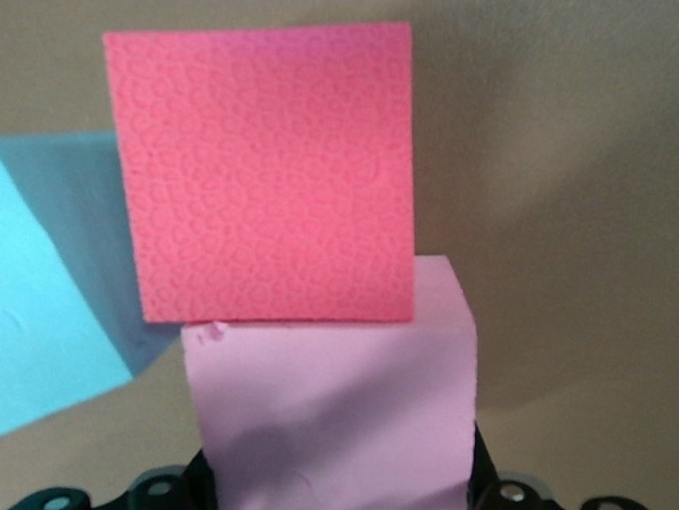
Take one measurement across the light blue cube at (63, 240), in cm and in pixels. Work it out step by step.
Actual size: about 6.6 cm
Opposite edges: (63, 134), (63, 408)
Size in pixels = 408 - 134 = 274 px
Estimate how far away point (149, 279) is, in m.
0.111
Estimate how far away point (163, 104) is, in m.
0.101
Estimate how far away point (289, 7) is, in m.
0.151
